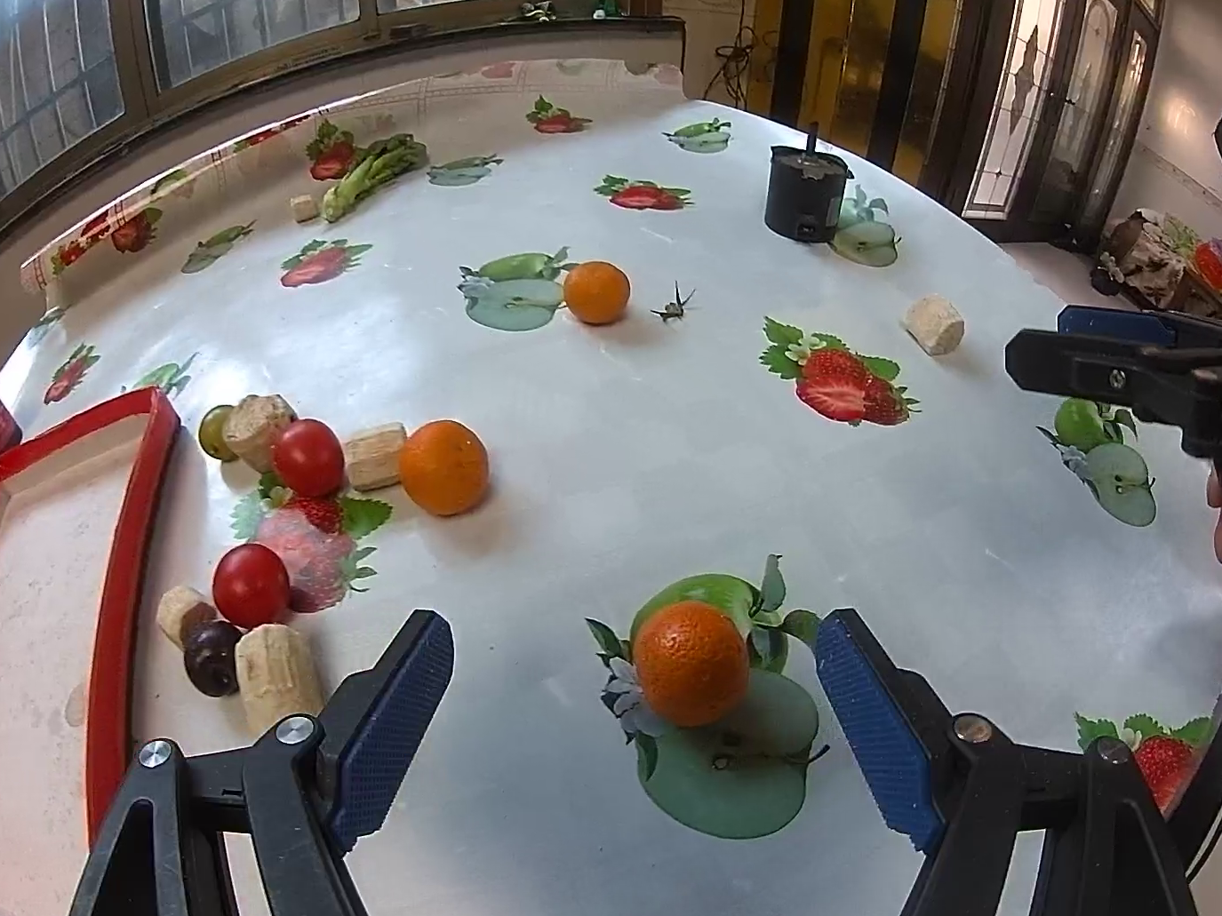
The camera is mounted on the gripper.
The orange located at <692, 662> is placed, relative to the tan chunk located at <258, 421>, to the right in this shot.
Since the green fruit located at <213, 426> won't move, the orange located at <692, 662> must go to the left in the image to meet it.
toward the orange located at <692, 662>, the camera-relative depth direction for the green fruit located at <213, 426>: closer
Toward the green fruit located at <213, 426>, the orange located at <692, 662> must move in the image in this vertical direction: up.
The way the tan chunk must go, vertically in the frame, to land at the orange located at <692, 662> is down.
